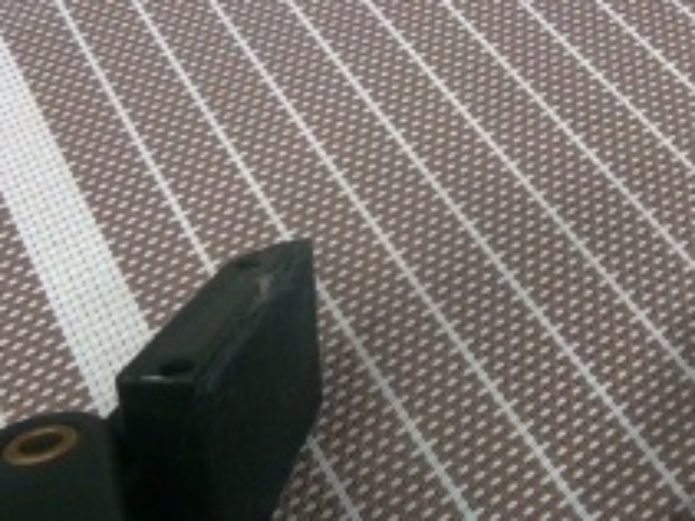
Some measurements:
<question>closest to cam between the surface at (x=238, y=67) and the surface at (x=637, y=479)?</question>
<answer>the surface at (x=637, y=479)</answer>
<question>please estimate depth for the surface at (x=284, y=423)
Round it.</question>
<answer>8 centimetres</answer>
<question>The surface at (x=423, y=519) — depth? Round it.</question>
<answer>10 centimetres</answer>
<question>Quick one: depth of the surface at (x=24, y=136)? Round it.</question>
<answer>14 centimetres</answer>
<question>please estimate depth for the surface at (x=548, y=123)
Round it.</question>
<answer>12 centimetres</answer>
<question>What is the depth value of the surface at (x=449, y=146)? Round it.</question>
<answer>12 centimetres</answer>
